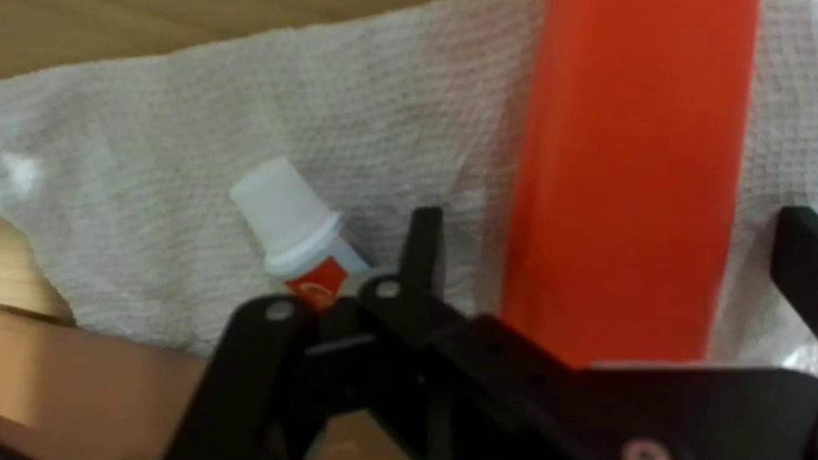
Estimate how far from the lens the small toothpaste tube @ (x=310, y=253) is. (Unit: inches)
The depth is 6.1in.
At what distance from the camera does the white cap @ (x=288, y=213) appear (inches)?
Maybe 6.2in.
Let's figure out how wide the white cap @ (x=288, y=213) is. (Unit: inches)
Approximately 0.7in.
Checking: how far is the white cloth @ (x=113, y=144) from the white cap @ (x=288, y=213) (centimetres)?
5.2cm
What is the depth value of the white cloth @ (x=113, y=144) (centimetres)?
Roughly 16.3cm from the viewpoint.
